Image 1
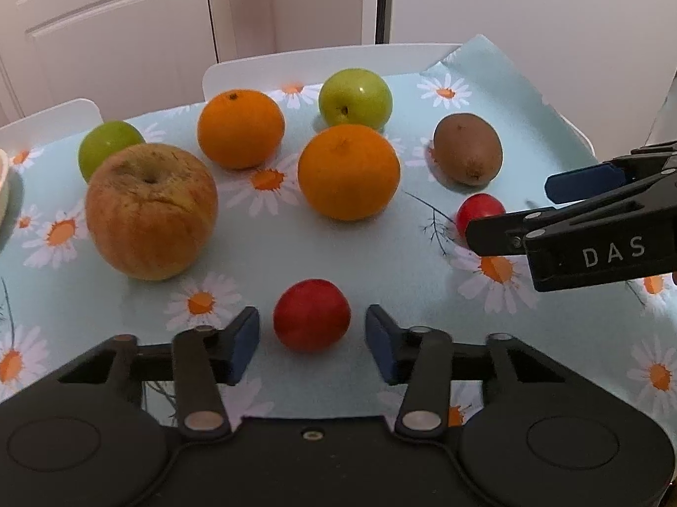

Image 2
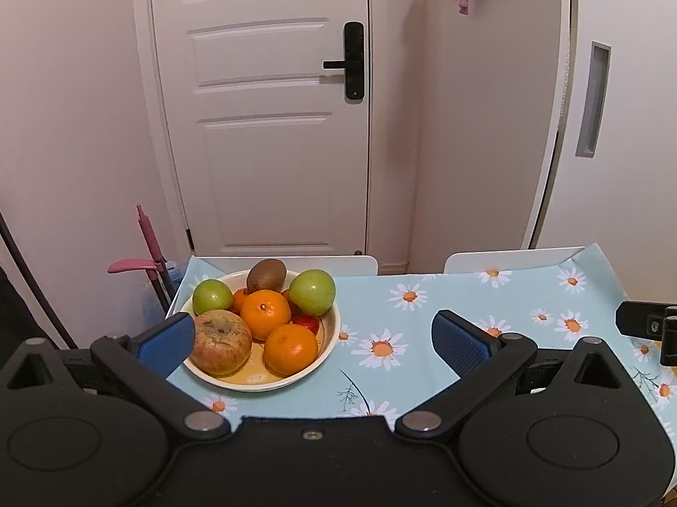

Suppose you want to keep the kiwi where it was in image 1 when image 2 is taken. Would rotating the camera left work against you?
No.

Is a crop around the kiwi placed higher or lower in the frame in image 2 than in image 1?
Lower.

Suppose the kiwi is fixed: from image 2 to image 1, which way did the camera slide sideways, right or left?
Left.

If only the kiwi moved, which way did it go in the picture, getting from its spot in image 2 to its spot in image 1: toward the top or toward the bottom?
Toward the top.

